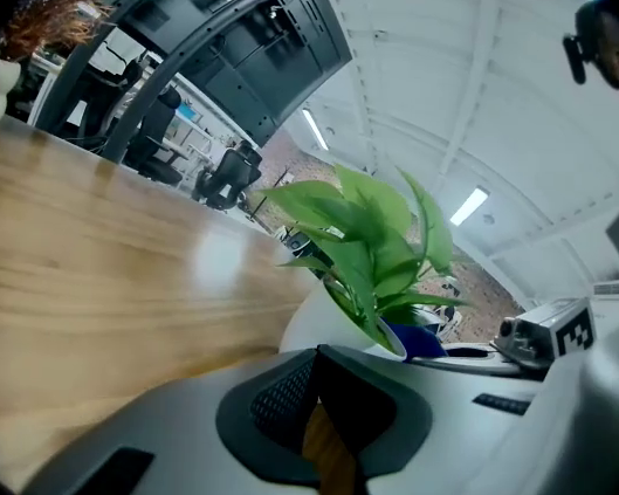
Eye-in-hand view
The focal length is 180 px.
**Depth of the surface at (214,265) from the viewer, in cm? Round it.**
21 cm.

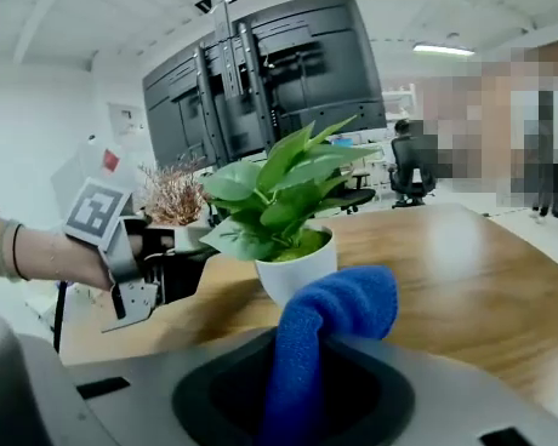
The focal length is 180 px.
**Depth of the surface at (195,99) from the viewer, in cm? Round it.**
77 cm.

